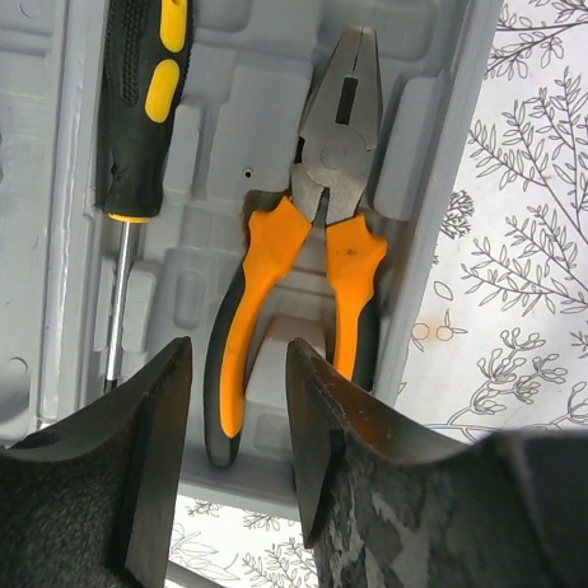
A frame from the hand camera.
If the image were mirrored left-to-right, which side would the screwdriver at <149, 33> be on relative to the orange-handled pliers at <341, 120>, right or left?
right

From the camera's viewpoint, would 'go right of the orange-handled pliers at <341, 120>' be a good hint for finding the screwdriver at <149, 33>?
no

